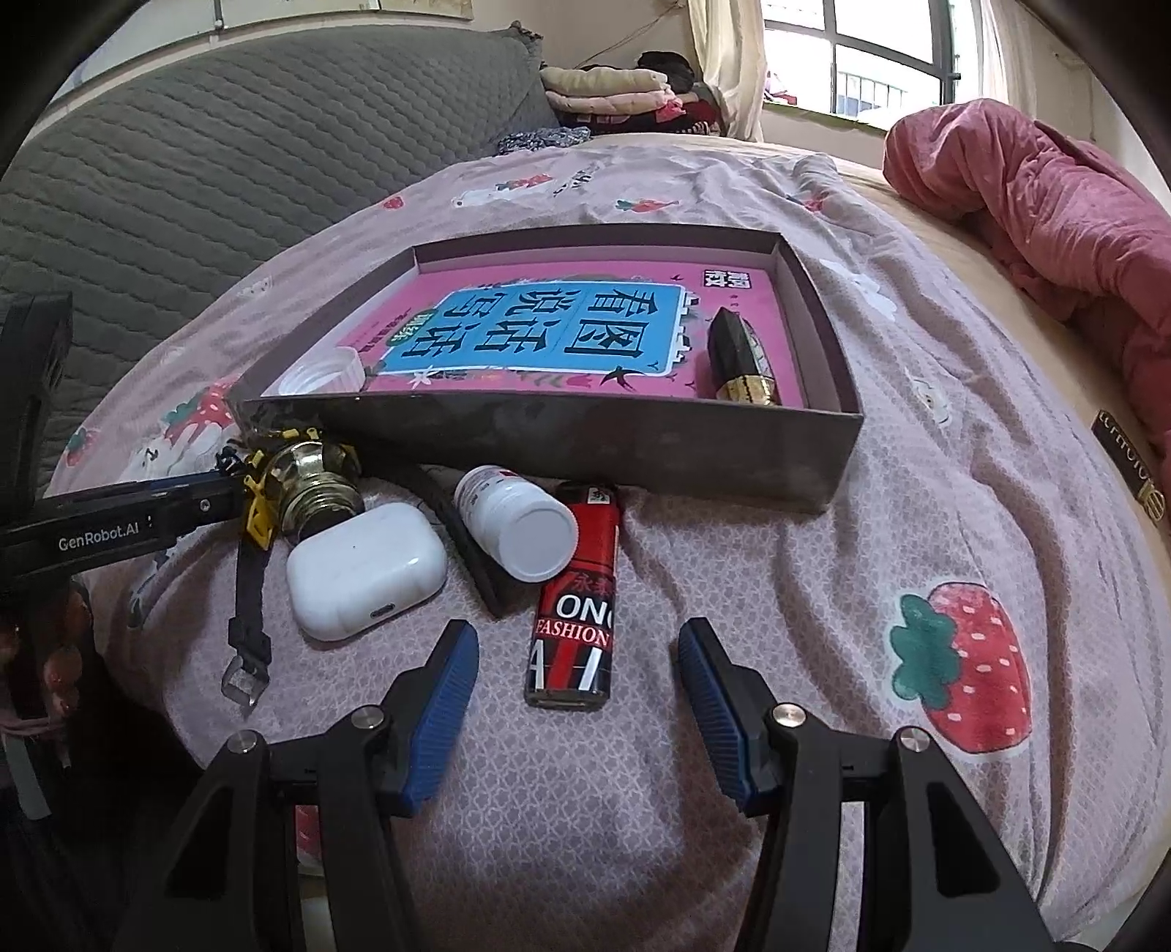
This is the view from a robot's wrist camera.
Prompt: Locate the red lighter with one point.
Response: 575,608

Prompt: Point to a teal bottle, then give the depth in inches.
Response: No teal bottle in view, so I can't say.

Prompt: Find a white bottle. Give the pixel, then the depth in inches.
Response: 517,524, 5.0 inches

